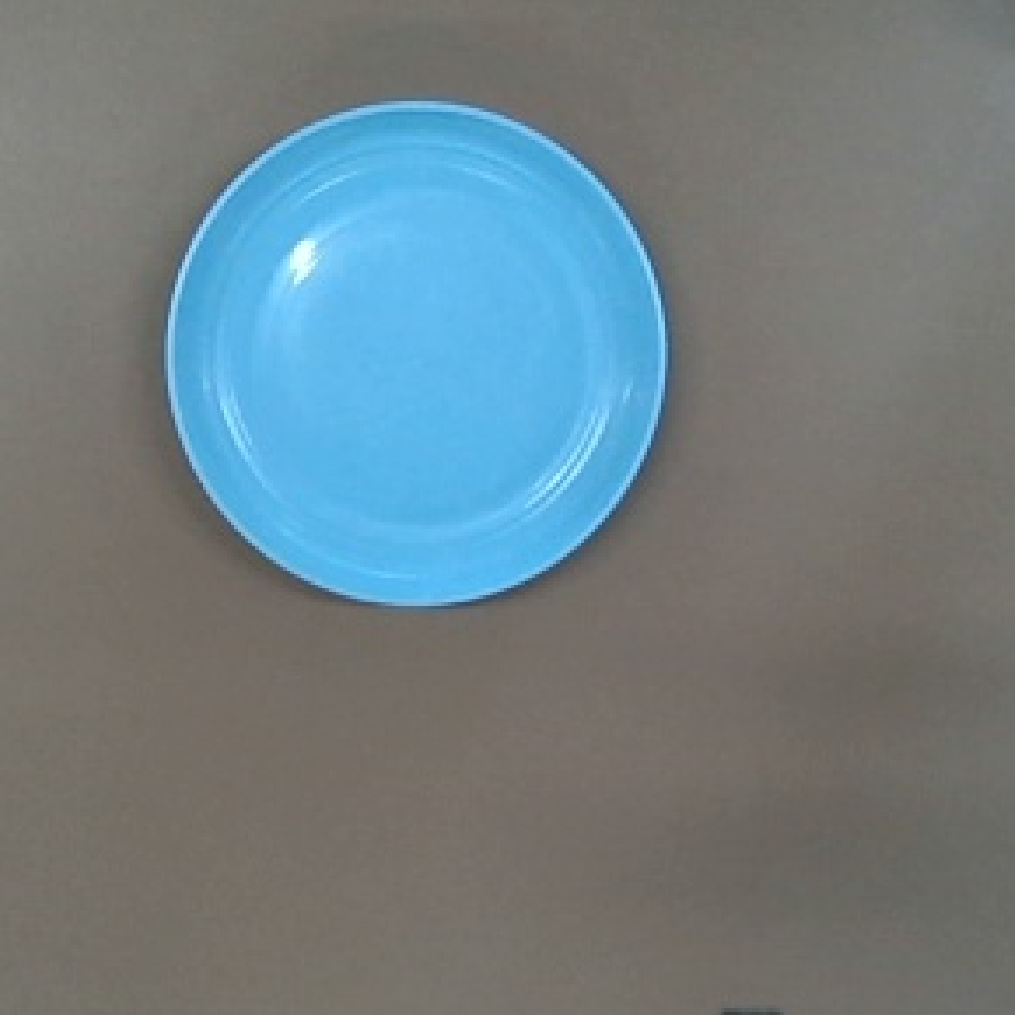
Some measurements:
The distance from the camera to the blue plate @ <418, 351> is 556 mm.
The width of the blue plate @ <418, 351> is 199 mm.
